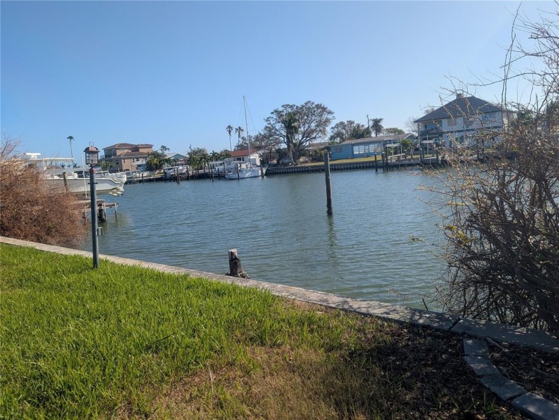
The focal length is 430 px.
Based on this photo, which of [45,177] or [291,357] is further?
[45,177]

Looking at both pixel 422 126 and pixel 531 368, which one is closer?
pixel 531 368

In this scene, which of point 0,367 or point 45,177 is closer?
point 0,367

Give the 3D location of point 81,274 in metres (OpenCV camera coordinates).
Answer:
(-3.17, 1.03, 6.91)

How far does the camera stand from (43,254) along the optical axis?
8758mm

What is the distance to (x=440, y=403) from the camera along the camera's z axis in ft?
9.73

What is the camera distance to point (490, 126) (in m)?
4.63

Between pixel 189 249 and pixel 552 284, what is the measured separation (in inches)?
531

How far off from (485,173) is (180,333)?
141 inches

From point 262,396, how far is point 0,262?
23.4 ft

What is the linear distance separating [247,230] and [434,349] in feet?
52.7

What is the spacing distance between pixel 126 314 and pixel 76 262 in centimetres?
365

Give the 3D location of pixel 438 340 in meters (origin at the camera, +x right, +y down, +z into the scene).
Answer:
(1.45, 1.19, 3.93)

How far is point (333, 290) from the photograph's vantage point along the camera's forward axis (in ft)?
31.8

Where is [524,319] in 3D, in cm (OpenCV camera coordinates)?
(256, 115, 452)

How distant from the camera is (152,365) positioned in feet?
11.8

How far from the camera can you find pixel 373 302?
515 centimetres

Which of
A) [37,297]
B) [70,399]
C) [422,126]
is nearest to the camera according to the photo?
[70,399]

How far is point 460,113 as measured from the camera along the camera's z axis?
5348 millimetres

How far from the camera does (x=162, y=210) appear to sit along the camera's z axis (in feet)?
110

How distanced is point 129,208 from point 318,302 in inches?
1393

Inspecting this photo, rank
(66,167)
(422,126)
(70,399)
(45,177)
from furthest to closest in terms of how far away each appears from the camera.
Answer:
(422,126), (66,167), (45,177), (70,399)

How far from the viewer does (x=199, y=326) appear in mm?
4359
